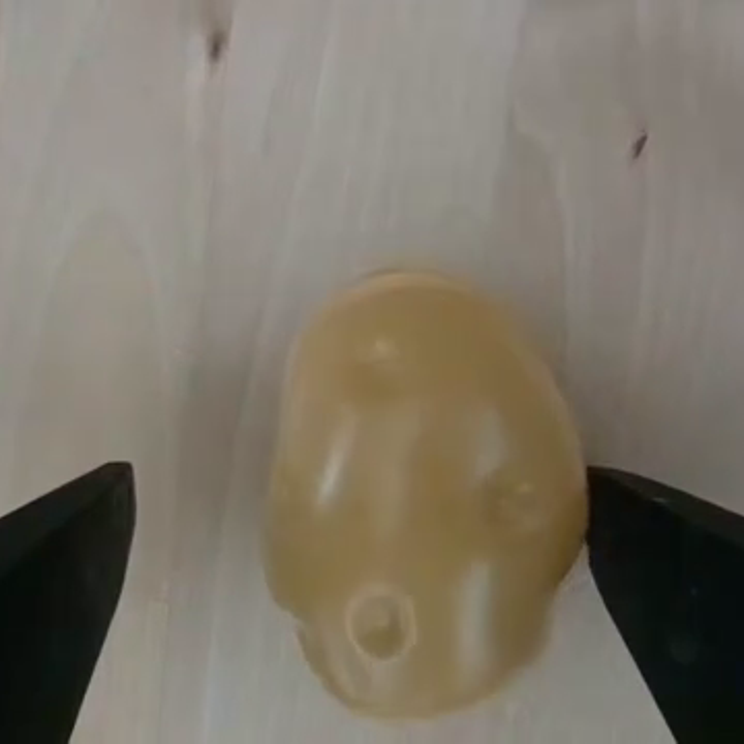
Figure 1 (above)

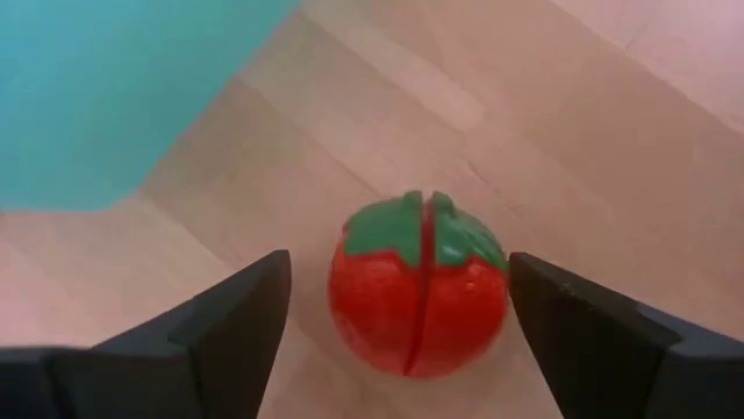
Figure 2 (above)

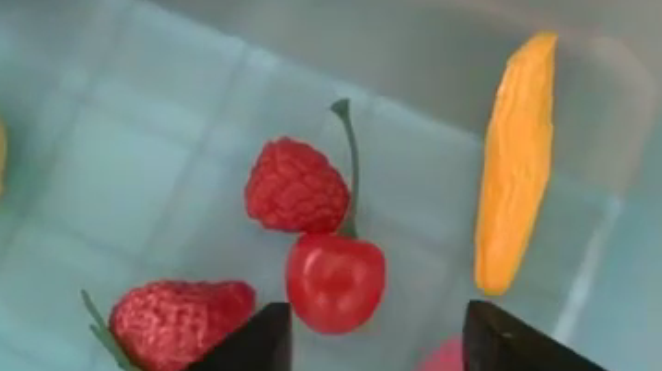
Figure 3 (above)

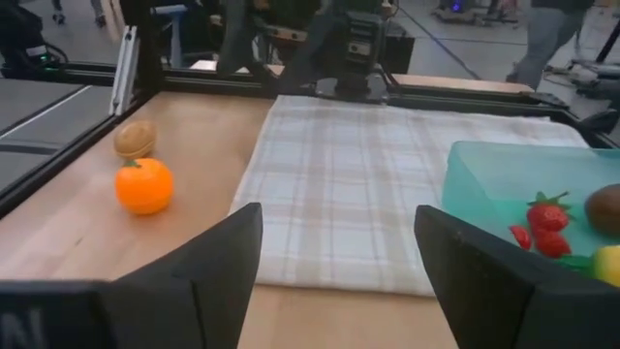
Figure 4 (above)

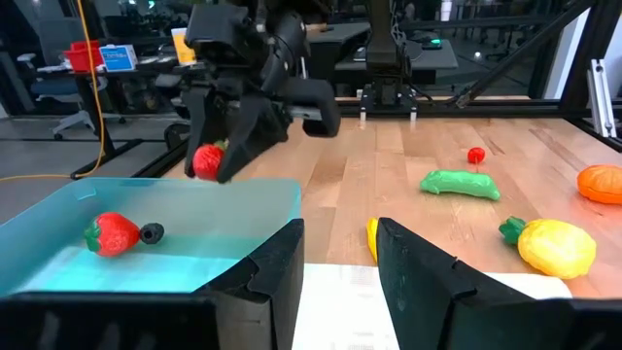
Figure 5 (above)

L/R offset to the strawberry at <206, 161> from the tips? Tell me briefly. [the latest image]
Just about 0.101 m to the left.
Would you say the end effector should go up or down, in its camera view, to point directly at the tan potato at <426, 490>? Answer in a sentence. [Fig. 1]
Move up in the image.
